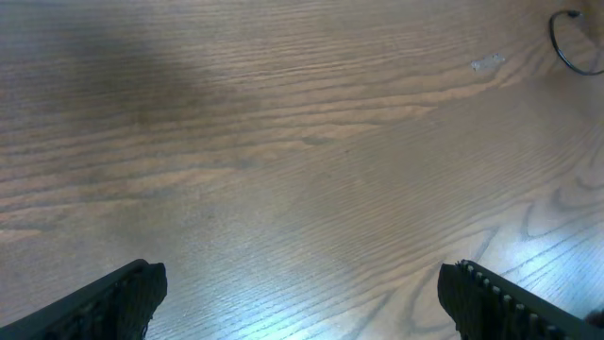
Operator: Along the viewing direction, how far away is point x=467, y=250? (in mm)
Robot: Its depth is about 391 mm.
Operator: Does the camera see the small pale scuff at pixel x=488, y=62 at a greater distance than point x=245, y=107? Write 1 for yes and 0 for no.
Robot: 1
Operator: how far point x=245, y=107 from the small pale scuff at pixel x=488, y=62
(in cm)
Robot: Roughly 39.7 cm in a straight line.
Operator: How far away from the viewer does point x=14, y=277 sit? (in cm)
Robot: Somewhere near 22.8 cm.
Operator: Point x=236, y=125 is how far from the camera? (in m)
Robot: Looks like 0.311 m.
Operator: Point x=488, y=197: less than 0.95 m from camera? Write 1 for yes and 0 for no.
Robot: 1
